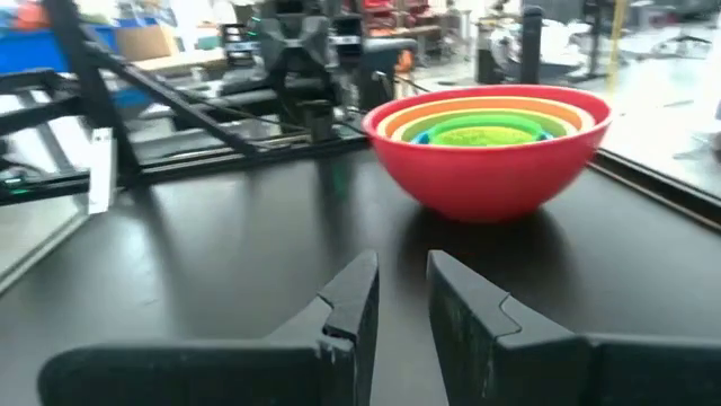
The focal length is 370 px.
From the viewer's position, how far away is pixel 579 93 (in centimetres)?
39.7

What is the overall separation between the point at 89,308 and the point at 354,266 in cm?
34.0

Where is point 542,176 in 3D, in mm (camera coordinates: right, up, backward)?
(151, 23, -303)

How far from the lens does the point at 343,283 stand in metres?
0.081

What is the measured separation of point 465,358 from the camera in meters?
0.077

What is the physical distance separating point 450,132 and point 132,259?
15.51 inches

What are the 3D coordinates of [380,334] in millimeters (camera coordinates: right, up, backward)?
(14, -91, -258)

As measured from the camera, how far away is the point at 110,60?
0.518m

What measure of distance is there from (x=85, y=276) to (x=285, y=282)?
218 millimetres

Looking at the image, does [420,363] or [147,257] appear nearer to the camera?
[420,363]

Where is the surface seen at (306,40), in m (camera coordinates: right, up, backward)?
(-0.068, 0.207, -0.461)

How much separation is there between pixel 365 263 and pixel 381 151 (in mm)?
278

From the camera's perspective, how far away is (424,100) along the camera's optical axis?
0.490 meters

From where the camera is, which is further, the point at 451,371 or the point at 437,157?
the point at 437,157

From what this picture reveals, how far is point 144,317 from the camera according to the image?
0.993 ft

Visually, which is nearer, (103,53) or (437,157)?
(437,157)

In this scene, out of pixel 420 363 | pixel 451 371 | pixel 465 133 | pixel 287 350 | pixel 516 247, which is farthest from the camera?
pixel 465 133

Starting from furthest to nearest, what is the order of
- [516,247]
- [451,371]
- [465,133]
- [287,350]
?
[465,133]
[516,247]
[451,371]
[287,350]

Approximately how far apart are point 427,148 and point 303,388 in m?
0.286

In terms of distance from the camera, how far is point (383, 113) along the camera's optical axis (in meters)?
0.453

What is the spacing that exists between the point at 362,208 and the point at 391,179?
7.9cm

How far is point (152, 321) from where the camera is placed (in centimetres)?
29.7

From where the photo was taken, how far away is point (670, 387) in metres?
0.035
